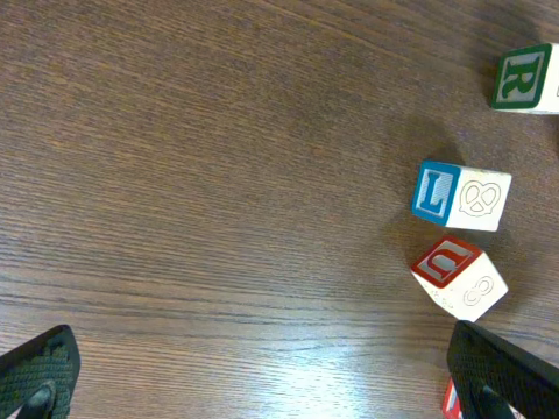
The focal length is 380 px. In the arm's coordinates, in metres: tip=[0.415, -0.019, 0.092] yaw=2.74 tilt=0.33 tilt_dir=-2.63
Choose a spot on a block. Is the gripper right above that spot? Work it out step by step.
Block: at (549, 71)
Where the gripper would land: (224, 237)
Offset right in the image ≈ 0.149 m
Offset up in the image ≈ 0.084 m
Image right, in the arm's axes = (cos(yaw), sin(yaw)) = (cos(2.74), sin(2.74)) = (-0.920, 0.391)
Image up, in the arm's axes = (-sin(yaw), cos(yaw)) = (-0.391, -0.920)
Move = offset right × image right + offset up × image up = 0.149 × (-0.920, 0.391) + 0.084 × (-0.391, -0.920) = (-0.170, -0.019) m
Goal = tip + move = (0.415, -0.019) + (-0.170, -0.019) = (0.245, -0.038) m
Length of the move = √((-0.170)² + (-0.019)²) = 0.171 m
Lined up (within 0.02 m)? 0.171 ≥ 0.02, so no
